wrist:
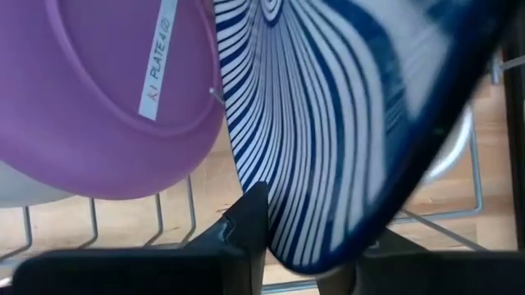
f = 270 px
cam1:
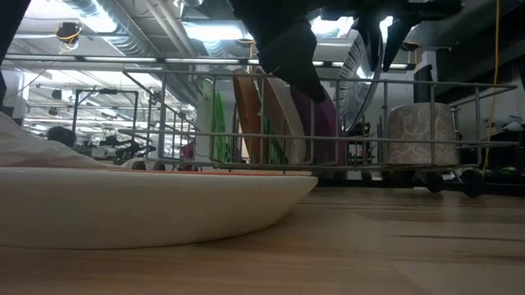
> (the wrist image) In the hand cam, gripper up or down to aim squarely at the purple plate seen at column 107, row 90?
Up
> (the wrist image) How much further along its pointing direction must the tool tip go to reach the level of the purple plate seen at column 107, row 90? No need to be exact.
~4 cm
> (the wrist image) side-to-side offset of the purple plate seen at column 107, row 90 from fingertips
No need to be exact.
Left 9 cm
